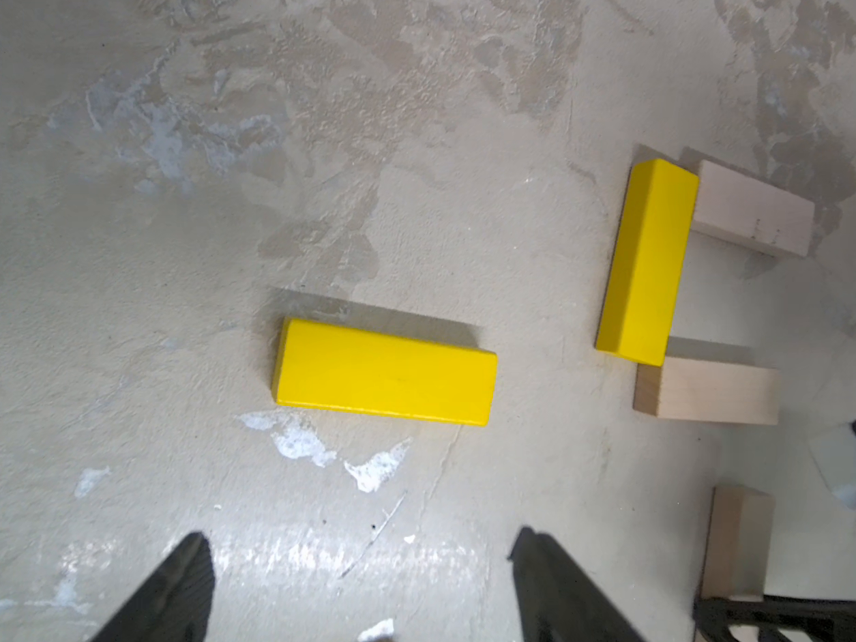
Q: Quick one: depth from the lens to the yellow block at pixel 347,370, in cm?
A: 17.6 cm
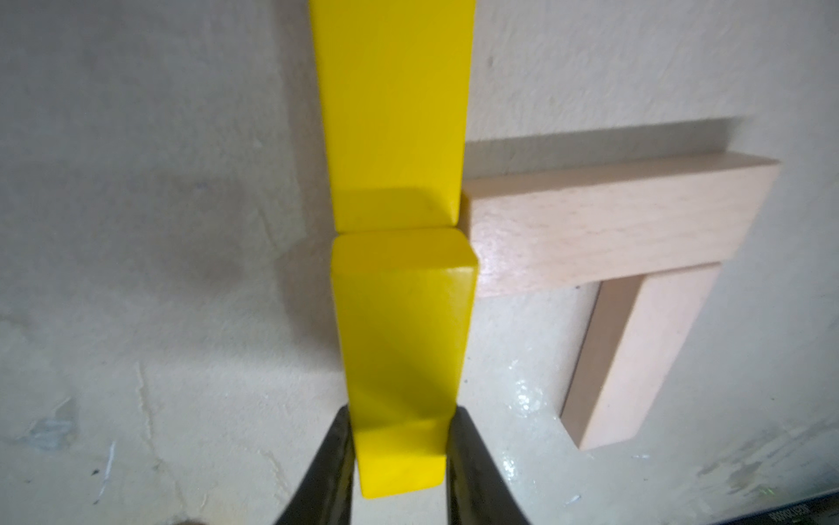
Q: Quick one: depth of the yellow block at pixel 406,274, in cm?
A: 6.6 cm
